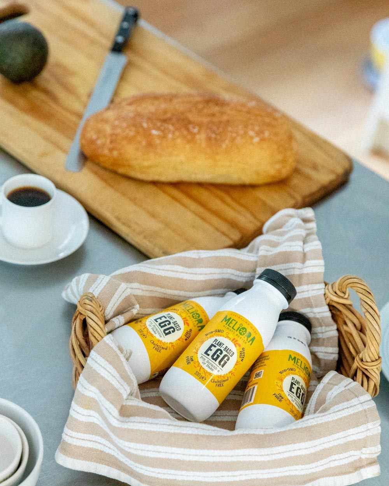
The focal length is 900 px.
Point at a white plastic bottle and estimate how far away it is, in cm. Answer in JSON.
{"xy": [226, 347], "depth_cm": 85.8}
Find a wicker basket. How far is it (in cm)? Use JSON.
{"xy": [341, 311], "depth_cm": 94.1}
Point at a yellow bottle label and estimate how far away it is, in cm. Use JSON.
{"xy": [222, 352], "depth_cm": 85.6}
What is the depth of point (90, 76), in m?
1.36
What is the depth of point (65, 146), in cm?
122.9
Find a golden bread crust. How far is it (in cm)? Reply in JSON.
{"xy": [191, 140], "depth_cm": 118.2}
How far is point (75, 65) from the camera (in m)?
1.38
